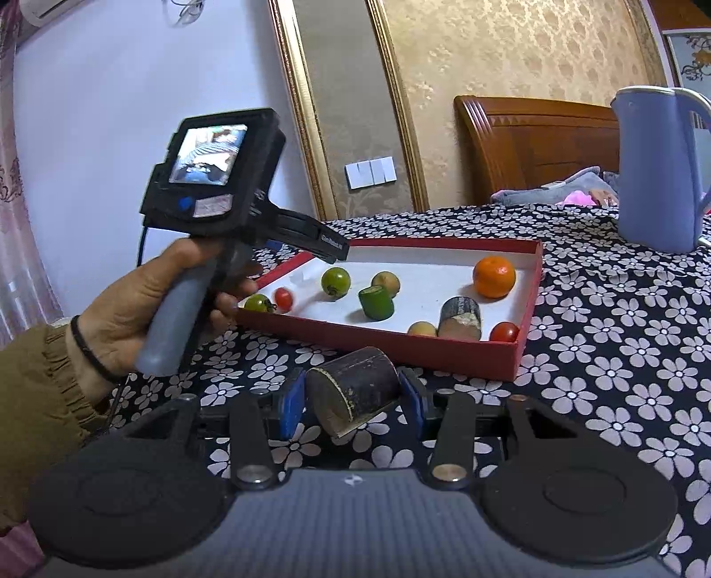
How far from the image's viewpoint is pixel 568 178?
1.17 metres

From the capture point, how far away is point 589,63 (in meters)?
1.17

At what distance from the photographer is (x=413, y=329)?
0.25 m

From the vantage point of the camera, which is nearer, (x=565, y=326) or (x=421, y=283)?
(x=565, y=326)

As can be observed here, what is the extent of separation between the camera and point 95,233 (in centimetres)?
94.5

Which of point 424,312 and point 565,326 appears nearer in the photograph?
point 565,326

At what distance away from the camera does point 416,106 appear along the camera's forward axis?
3.635ft

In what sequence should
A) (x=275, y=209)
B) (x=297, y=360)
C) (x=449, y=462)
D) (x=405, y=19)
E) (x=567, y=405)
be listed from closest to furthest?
(x=449, y=462)
(x=567, y=405)
(x=275, y=209)
(x=297, y=360)
(x=405, y=19)

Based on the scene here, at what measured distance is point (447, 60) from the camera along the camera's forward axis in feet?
3.50

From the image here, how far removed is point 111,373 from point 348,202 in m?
1.04

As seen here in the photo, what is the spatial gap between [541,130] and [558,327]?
4.460ft

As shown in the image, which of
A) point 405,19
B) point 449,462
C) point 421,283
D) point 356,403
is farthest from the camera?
point 405,19

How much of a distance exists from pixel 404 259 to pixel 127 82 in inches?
48.90

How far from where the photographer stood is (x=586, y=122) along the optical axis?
119.6cm

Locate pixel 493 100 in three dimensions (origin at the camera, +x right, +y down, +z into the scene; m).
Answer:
(0.582, -0.810, 1.114)

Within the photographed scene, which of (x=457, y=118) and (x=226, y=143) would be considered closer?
(x=226, y=143)

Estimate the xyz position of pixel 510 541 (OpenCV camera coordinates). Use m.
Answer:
(0.024, 0.038, 0.036)

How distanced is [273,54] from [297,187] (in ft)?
1.78

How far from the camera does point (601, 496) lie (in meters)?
0.04

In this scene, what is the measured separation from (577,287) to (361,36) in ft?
3.82

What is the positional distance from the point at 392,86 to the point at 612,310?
1.11 meters

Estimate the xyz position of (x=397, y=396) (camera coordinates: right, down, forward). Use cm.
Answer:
(1.9, 4.2, 13.4)

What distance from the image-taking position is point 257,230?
0.22 metres
